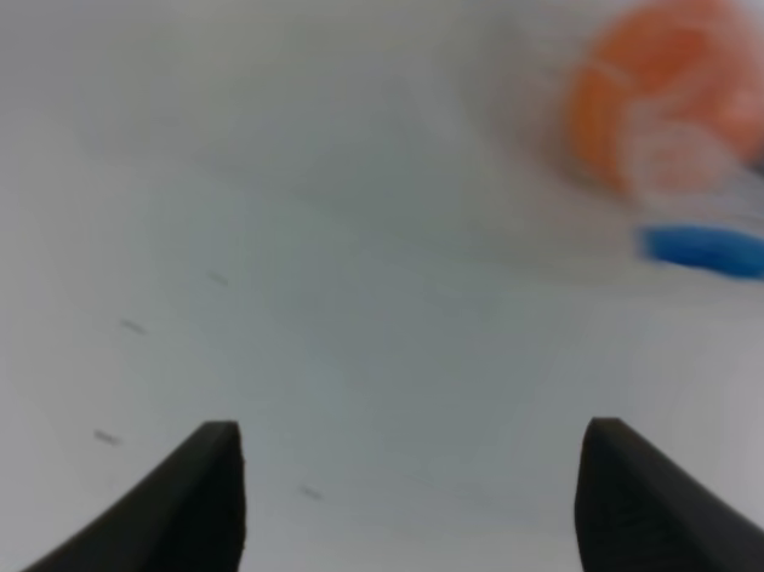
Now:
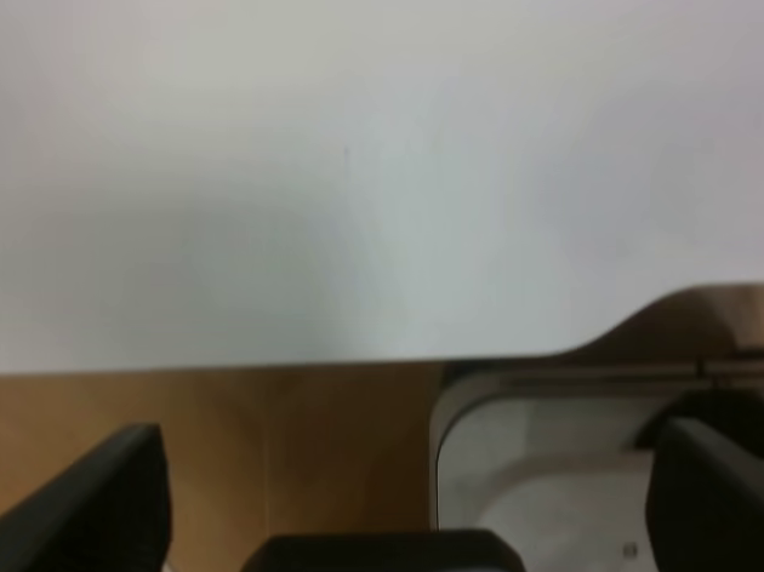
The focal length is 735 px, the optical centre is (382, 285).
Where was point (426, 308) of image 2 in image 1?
out of view
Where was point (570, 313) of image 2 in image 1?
out of view
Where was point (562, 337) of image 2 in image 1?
out of view
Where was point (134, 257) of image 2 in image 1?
out of view
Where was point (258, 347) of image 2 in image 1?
out of view
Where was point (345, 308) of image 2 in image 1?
out of view
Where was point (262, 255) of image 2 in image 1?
out of view
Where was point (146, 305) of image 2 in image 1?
out of view
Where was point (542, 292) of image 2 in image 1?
out of view
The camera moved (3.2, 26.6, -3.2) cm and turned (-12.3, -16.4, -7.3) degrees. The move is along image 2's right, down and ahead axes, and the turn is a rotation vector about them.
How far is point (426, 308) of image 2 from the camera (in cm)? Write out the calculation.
In image 1: out of view, so can't triangulate
Depth ~ 26.8 cm
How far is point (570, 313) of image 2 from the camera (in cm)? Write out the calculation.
In image 1: out of view, so can't triangulate
Depth ~ 26.7 cm
